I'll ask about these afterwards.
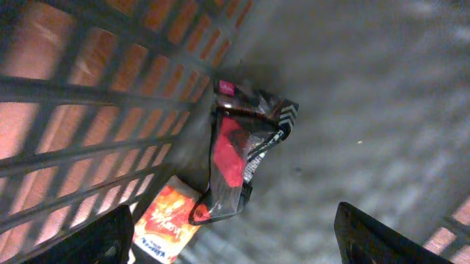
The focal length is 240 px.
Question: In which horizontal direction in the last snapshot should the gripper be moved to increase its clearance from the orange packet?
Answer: Right

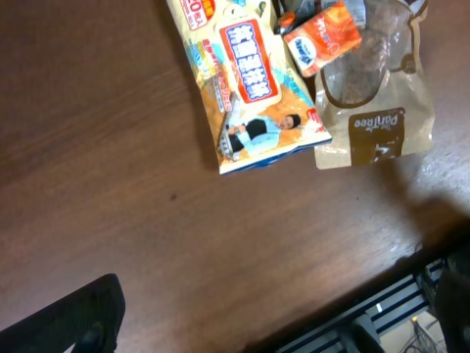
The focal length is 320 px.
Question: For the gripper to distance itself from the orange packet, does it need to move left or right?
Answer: Left

